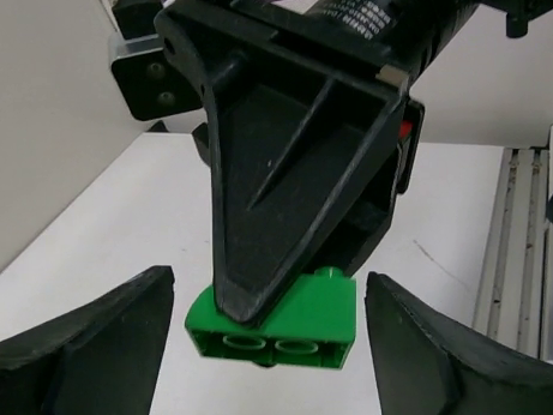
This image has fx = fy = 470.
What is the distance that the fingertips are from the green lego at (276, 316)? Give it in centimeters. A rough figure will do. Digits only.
2
